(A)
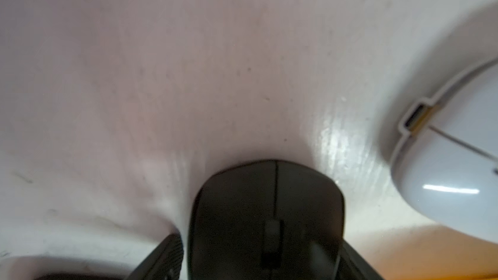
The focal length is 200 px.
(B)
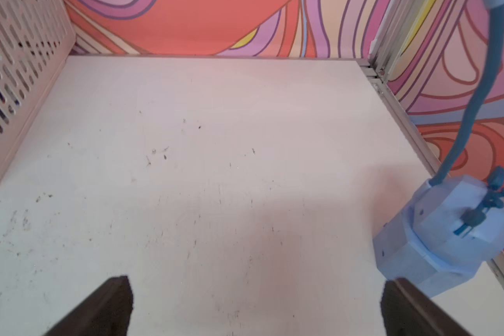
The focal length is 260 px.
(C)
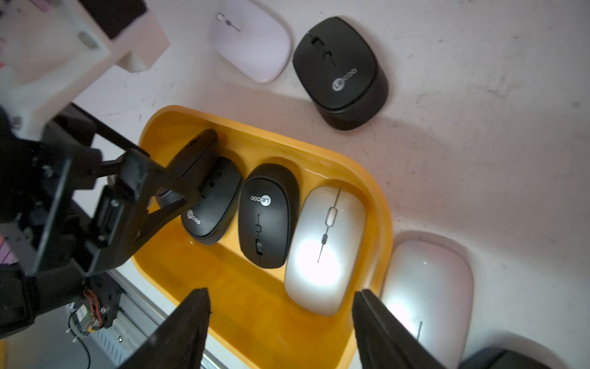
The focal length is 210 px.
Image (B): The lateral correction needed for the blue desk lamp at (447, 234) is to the right.
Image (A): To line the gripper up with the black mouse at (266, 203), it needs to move 0.5 cm to the right.
